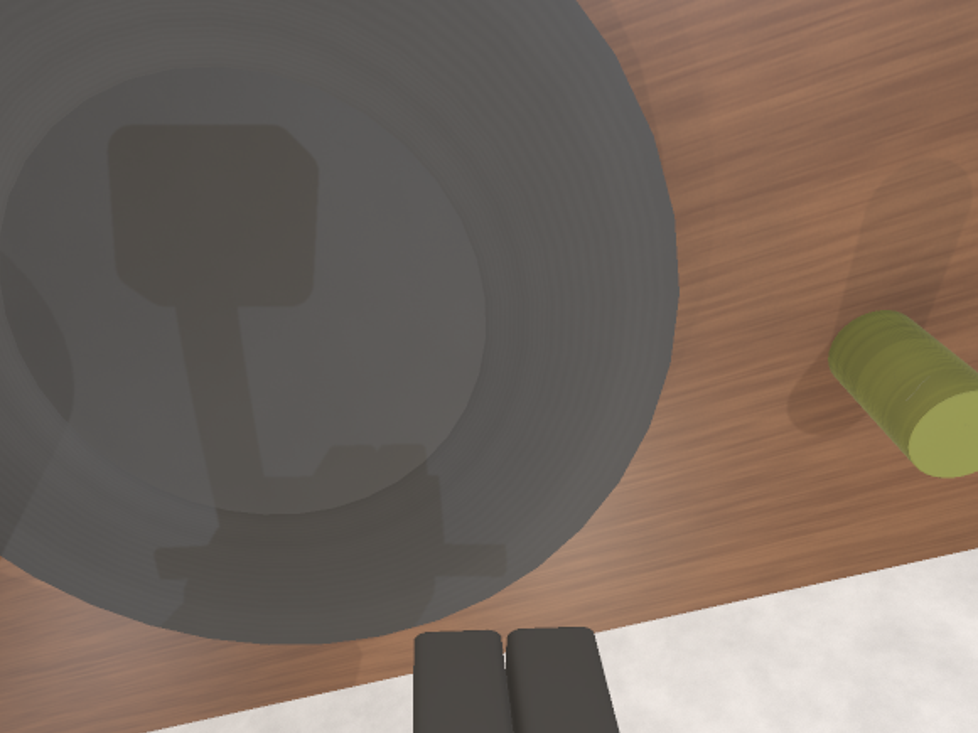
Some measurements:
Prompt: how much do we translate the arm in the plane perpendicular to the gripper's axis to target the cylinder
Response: Right by 0.109 metres; up by 0.005 metres.

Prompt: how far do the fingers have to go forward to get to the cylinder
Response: 0.078 metres.

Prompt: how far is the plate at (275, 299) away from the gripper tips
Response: 0.131 metres.

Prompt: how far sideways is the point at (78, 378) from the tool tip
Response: Left by 0.117 metres.

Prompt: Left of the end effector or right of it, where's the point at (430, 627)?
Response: Left.

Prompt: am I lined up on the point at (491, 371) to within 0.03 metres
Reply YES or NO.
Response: YES.

